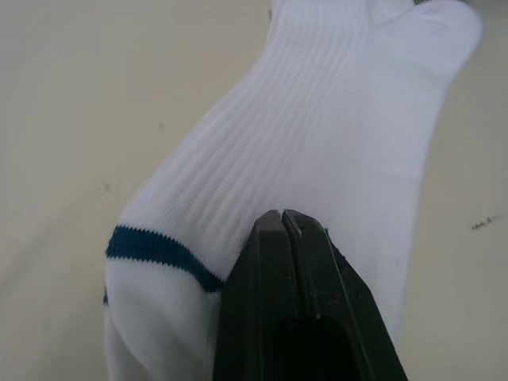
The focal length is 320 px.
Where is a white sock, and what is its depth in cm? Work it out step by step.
Location: (321, 134)
Edges: (168, 158), (414, 225)
Apparent size = √((414 - 168)² + (225 - 158)²) = 255 px
True size ≈ 8.4 cm
Distance from the camera = focal length · true size / apparent size = 320 · 8.4 / 255 = 10.5 cm
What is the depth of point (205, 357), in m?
0.07
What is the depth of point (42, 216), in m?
0.11
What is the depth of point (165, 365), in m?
0.07
